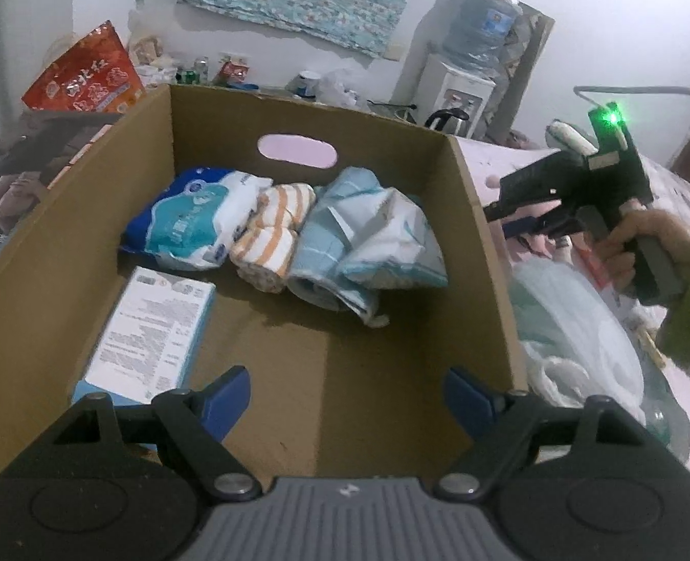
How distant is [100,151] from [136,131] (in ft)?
0.193

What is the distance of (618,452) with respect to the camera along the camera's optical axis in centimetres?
5.8

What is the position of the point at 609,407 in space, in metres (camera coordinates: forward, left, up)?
(0.078, -0.069, -0.033)

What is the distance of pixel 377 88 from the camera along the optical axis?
5.685 feet

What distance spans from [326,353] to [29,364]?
0.210 metres

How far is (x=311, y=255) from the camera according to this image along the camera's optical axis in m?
0.272

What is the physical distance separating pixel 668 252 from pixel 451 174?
20.7 centimetres

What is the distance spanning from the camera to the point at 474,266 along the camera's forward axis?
23.5 centimetres

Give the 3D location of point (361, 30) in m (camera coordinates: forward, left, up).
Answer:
(1.475, -0.074, 1.141)

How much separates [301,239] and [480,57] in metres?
1.601

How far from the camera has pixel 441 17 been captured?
1433mm

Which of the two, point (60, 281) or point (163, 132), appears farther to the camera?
point (163, 132)

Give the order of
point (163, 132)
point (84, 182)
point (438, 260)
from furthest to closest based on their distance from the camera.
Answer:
point (163, 132), point (438, 260), point (84, 182)

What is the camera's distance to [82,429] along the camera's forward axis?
0.075 metres

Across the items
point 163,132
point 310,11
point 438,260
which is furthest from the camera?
point 310,11

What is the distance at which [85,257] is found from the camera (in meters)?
0.224

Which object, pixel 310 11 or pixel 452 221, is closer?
pixel 452 221

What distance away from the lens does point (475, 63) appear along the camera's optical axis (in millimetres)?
1435

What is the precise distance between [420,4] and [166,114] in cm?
163.4

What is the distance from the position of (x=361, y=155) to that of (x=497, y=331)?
0.780 ft

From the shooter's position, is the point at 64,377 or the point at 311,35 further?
the point at 311,35

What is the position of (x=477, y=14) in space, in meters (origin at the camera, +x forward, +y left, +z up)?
(1.263, -0.563, 1.137)

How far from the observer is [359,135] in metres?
0.352
